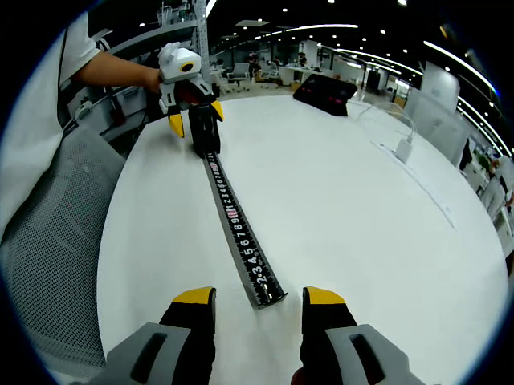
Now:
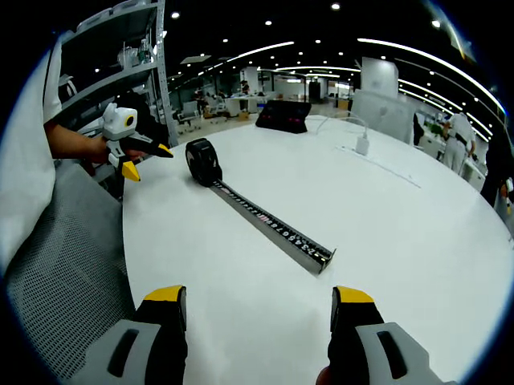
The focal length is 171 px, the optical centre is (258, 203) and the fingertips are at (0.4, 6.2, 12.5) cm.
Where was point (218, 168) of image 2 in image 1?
[217, 138]
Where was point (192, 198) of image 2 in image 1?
[181, 168]
